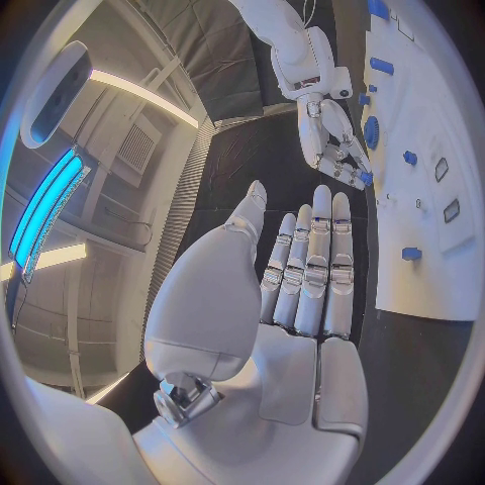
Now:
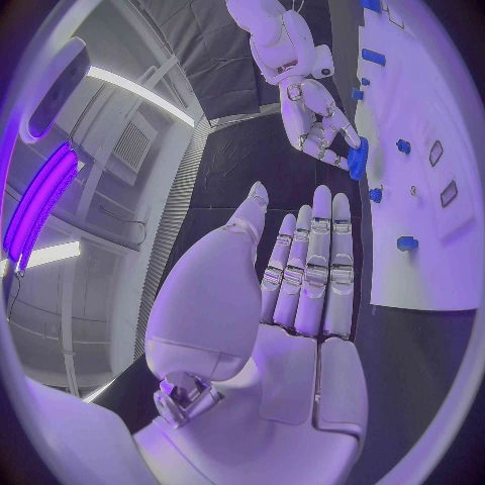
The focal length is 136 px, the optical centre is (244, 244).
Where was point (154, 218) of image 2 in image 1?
[159, 220]
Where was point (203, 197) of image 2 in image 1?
[208, 199]
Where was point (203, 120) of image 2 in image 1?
[207, 121]
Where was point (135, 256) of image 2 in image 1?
[141, 257]
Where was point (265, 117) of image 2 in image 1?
[268, 118]
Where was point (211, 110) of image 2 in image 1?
[215, 112]
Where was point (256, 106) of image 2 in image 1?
[259, 107]
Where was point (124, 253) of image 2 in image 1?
[130, 254]
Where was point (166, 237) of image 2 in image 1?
[171, 238]
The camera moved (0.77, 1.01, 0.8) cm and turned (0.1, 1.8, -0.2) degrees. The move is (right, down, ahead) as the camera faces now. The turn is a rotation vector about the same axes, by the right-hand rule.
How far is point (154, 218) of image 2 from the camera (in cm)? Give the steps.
Same point in image 1: (159, 220)
Lens distortion: too large to triangulate
Estimated depth ≈ 140.7 cm
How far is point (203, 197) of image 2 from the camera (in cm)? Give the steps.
Same point in image 1: (208, 199)
Lens distortion: too large to triangulate
Estimated depth ≈ 109.5 cm
